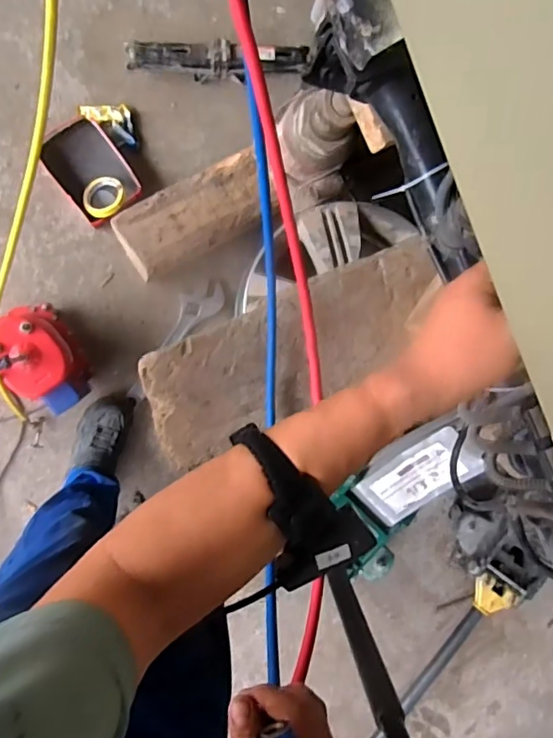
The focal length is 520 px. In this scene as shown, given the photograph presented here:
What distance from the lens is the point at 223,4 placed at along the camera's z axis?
3.759ft

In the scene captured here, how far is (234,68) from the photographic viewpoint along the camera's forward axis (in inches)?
44.67

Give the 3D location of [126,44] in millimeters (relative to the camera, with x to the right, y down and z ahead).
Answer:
(-318, -689, 1083)

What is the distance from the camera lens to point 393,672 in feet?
4.349

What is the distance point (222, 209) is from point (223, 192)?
1.33 inches

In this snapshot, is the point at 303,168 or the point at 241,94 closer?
the point at 303,168

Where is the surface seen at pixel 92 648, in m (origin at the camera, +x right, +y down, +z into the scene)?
(-0.086, 0.130, 0.241)

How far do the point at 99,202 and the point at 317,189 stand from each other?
0.506m

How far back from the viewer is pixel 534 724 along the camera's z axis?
147.0 cm

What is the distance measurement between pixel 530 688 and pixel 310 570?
154.6 centimetres

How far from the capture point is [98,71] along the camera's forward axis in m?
1.136

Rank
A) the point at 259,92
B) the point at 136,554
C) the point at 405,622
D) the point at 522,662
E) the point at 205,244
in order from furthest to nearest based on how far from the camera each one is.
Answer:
the point at 522,662
the point at 405,622
the point at 205,244
the point at 259,92
the point at 136,554

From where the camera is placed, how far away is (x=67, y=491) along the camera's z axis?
0.956 meters

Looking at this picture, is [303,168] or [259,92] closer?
[259,92]

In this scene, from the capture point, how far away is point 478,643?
4.569ft

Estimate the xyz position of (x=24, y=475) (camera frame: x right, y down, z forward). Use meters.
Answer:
(-0.567, 0.238, 1.155)

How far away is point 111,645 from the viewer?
25.2 cm

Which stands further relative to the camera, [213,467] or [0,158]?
[0,158]

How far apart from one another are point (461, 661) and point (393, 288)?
1139 millimetres

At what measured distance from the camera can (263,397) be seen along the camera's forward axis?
715mm

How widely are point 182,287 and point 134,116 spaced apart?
391 mm

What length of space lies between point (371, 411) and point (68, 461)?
3.326ft

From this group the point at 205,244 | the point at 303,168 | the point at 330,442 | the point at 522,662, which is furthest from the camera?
the point at 522,662
